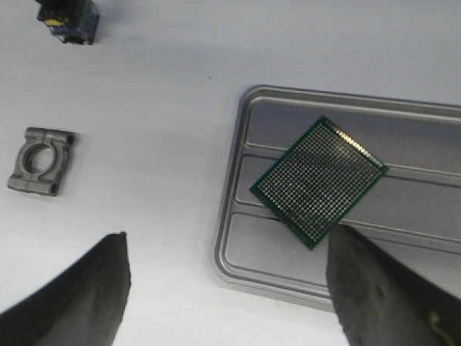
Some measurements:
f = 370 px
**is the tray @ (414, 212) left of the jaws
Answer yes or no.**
no

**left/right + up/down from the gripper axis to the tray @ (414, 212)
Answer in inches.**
right: 5.0 inches, then down: 2.2 inches

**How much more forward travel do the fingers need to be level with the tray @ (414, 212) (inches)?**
5.1 inches

